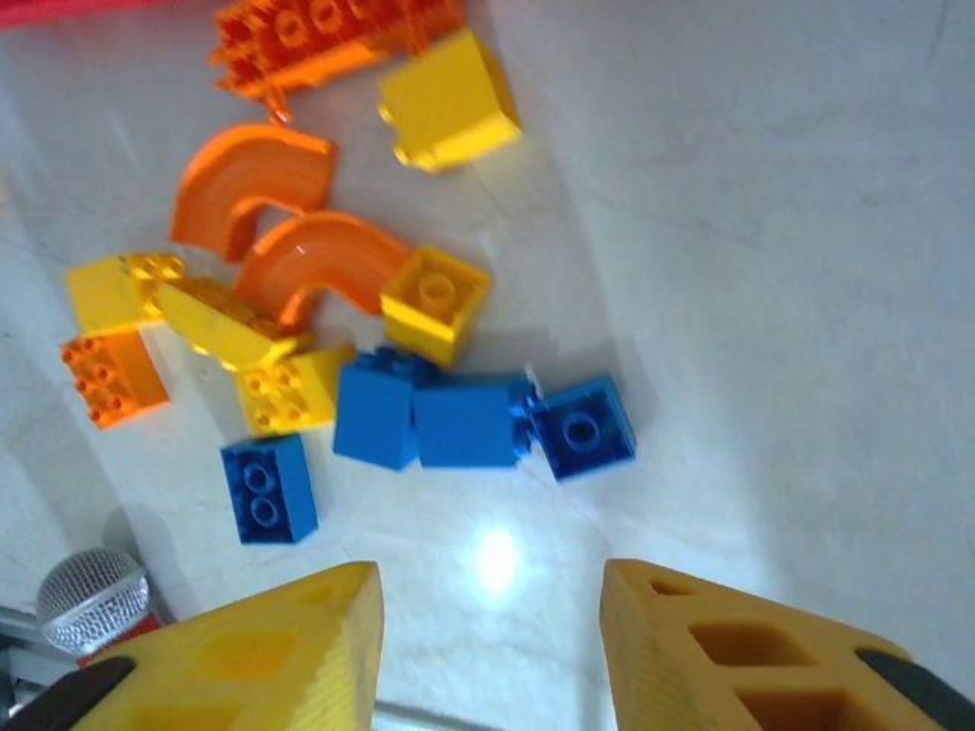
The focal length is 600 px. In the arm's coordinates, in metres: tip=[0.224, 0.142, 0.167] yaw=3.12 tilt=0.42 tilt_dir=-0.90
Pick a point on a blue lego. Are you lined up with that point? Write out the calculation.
Blue lego: at (581, 425)
Going straight down, the gripper lands at: (588, 411)
Gap right in the image ≈ -0.003 m
Gap up in the image ≈ -0.007 m
Image right, in the arm's axes = (cos(yaw), sin(yaw)) = (cos(3.12), sin(3.12)) = (-1.000, 0.022)
Image up, in the arm's axes = (-sin(yaw), cos(yaw)) = (-0.022, -1.000)
Move = gap right × image right + gap up × image up = -0.003 × (-1.000, 0.022) + (-0.007) × (-0.022, -1.000) = (0.003, 0.007) m
Goal = tip + move = (0.224, 0.142) + (0.003, 0.007) = (0.227, 0.149) m
Distance to move = √(0.003² + 0.007²) = 0.008 m
Lined up (within 0.02 m)? 0.008 < 0.02, so yes
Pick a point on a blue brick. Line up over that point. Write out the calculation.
Blue brick: at (268, 480)
Going straight down, the gripper lands at: (588, 411)
Gap right in the image ≈ -0.143 m
Gap up in the image ≈ -0.040 m
Image right, in the arm's axes = (cos(yaw), sin(yaw)) = (cos(3.12), sin(3.12)) = (-1.000, 0.022)
Image up, in the arm's axes = (-sin(yaw), cos(yaw)) = (-0.022, -1.000)
Move = gap right × image right + gap up × image up = -0.143 × (-1.000, 0.022) + (-0.040) × (-0.022, -1.000) = (0.144, 0.037) m
Goal = tip + move = (0.224, 0.142) + (0.144, 0.037) = (0.368, 0.179) m
Distance to move = √(0.144² + 0.037²) = 0.149 m
Lined up before the move (within 0.02 m)? 0.149 ≥ 0.02, so no
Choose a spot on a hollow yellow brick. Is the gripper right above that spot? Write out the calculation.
Hollow yellow brick: at (434, 296)
Going straight down, the gripper lands at: (588, 411)
Gap right in the image ≈ -0.062 m
Gap up in the image ≈ 0.043 m
Image right, in the arm's axes = (cos(yaw), sin(yaw)) = (cos(3.12), sin(3.12)) = (-1.000, 0.022)
Image up, in the arm's axes = (-sin(yaw), cos(yaw)) = (-0.022, -1.000)
Move = gap right × image right + gap up × image up = -0.062 × (-1.000, 0.022) + 0.043 × (-0.022, -1.000) = (0.061, -0.044) m
Goal = tip + move = (0.224, 0.142) + (0.061, -0.044) = (0.285, 0.098) m
Distance to move = √(0.061² + (-0.044)²) = 0.075 m
Lined up (within 0.02 m)? 0.075 ≥ 0.02, so no
